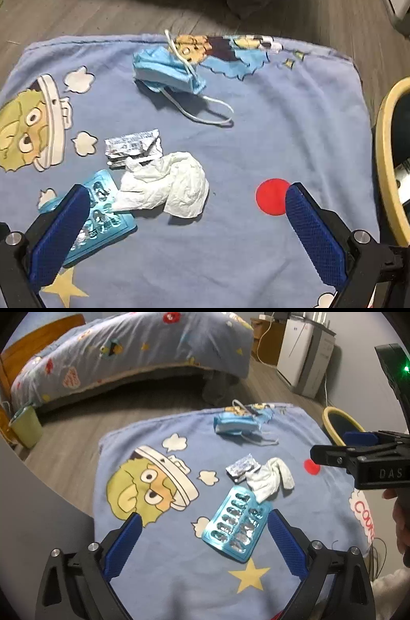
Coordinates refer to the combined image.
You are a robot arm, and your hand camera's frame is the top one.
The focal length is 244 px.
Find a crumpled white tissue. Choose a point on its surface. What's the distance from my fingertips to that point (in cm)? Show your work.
Where the fingertips would meet: at (189, 188), depth ≈ 12.9 cm
Crumpled white tissue: at (174, 182), depth ≈ 21.0 cm
Forward = object depth - fingertip depth = 21.0 - 12.9 = 8.1 cm
Right of the fingertips ≈ -1.3 cm
Down from the fingertips ≈ 1.7 cm
Total distance = sqrt(forward^2 + right^2 + down^2) = sqrt(8.1^2 + (-1.3)^2 + 1.7^2) = 8.4 cm
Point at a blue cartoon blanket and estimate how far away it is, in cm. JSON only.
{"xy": [289, 107], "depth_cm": 24.9}
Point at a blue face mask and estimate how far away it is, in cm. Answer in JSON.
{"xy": [167, 71], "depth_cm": 24.6}
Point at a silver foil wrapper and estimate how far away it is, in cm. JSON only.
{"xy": [131, 148], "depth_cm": 24.1}
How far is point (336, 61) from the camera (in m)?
0.271
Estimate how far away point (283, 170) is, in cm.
22.1
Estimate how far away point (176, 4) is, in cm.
71.4
